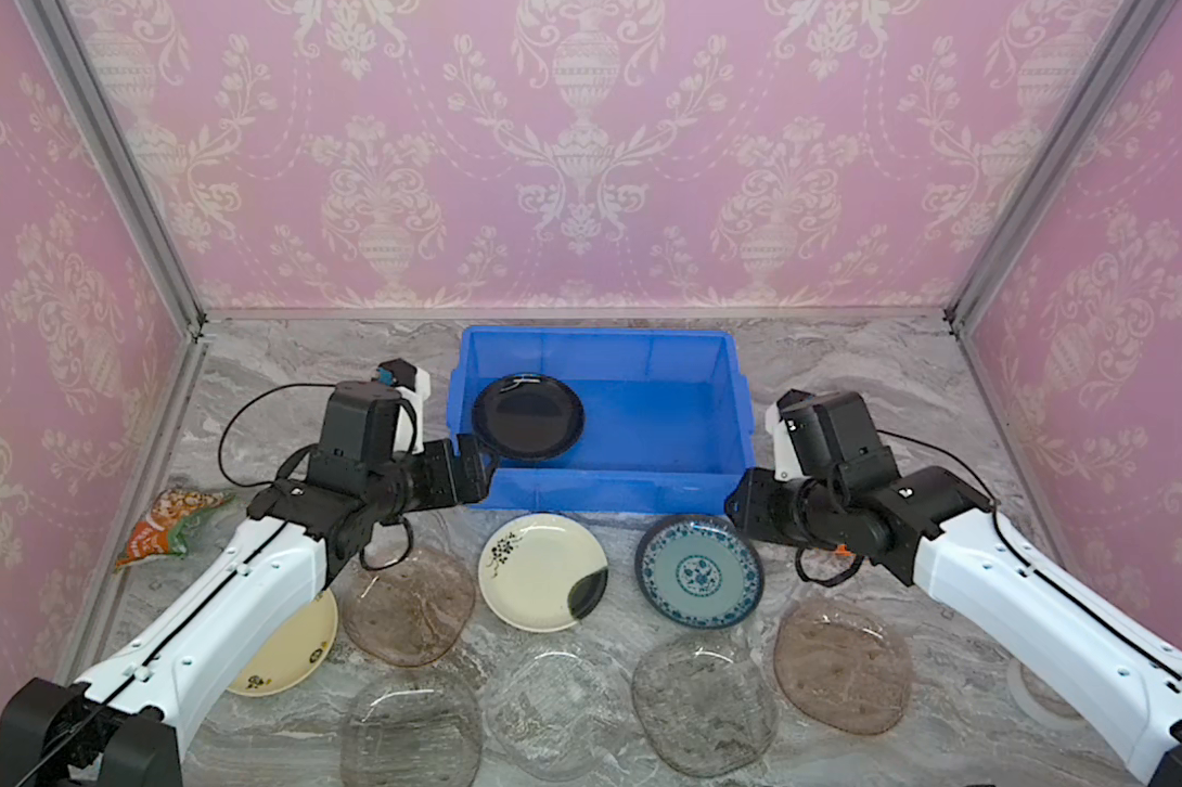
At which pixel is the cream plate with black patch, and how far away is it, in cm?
(543, 571), 96.0 cm
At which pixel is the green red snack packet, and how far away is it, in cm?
(174, 518), 98.9 cm
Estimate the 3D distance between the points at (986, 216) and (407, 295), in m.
0.846
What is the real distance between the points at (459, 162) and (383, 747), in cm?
71.5
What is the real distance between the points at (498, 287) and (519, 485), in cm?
36.0
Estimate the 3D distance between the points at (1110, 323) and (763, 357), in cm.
41.8
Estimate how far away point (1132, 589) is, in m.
0.926
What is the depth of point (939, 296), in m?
1.265
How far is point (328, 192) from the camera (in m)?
1.106
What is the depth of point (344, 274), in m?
1.214
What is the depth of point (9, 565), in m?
0.859
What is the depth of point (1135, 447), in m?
0.930
